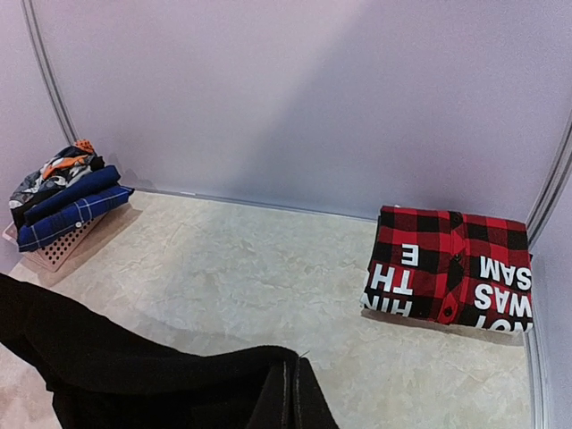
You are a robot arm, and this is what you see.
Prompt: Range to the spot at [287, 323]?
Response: 44.5 cm

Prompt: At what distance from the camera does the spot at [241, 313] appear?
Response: 46.4 cm

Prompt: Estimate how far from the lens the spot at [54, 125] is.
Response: 68.2 cm

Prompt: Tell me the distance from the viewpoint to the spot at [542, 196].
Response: 44.4 cm

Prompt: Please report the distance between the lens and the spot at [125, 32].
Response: 49.1 cm

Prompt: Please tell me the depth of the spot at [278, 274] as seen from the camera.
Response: 51.9 cm

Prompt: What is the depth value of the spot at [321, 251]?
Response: 55.1 cm

